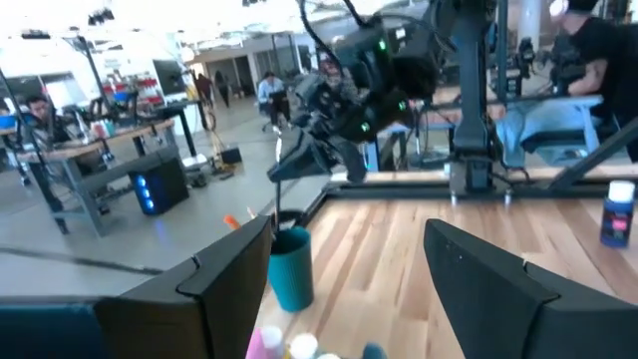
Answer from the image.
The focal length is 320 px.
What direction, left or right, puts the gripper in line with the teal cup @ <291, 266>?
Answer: I'd say left.
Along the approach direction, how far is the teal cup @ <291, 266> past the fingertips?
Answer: Close to 28.2 centimetres.
